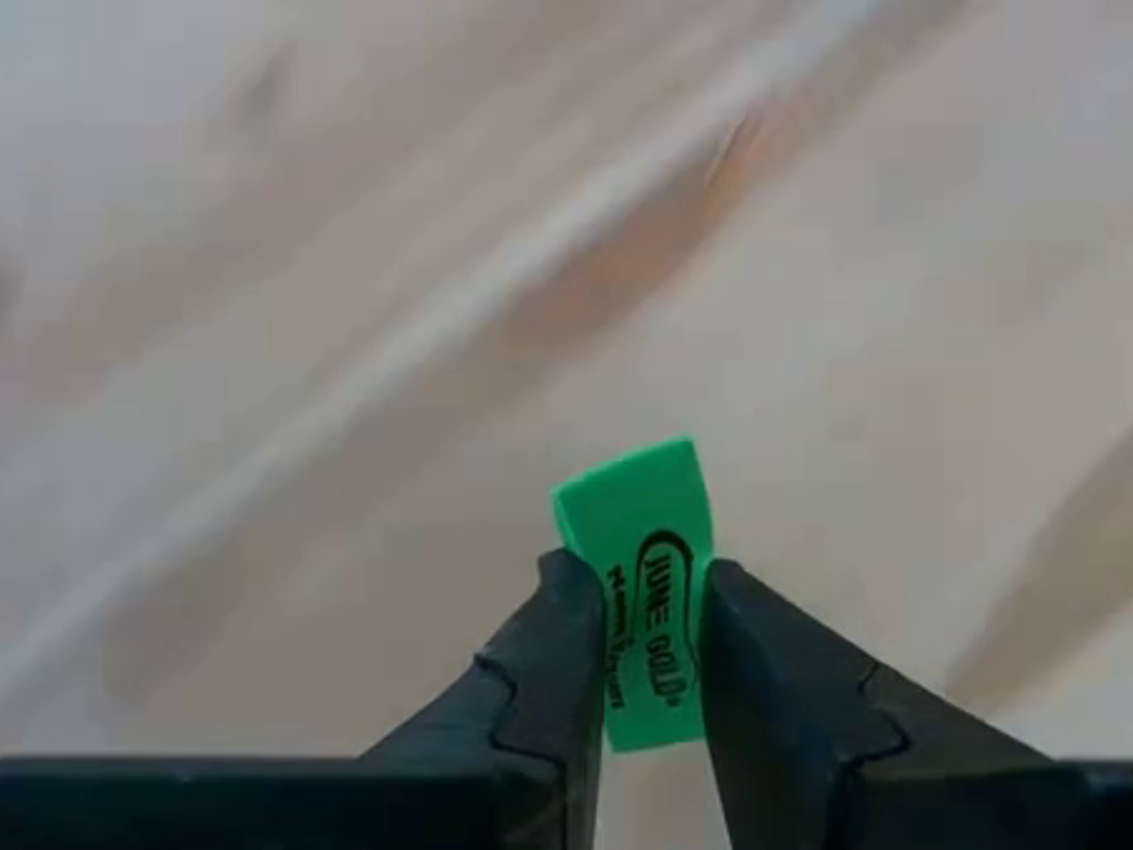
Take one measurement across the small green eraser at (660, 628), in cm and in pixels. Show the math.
Physical size ≈ 3.8 cm
Edges: (619, 460), (687, 738)
Size in the image = √((687 − 619)² + (738 − 460)²) = 286 px
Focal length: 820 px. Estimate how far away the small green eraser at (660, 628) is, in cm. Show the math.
Depth = focal length × physical size ÷ size in the image = 820 × 3.8 ÷ 286 = 10.9 cm
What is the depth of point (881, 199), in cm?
14.7
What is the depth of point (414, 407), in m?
0.128
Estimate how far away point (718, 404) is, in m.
0.138
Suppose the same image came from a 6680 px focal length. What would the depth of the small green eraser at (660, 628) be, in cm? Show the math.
Depth = focal length × physical size ÷ size in the image = 6680 × 3.8 ÷ 286 = 88.8 cm
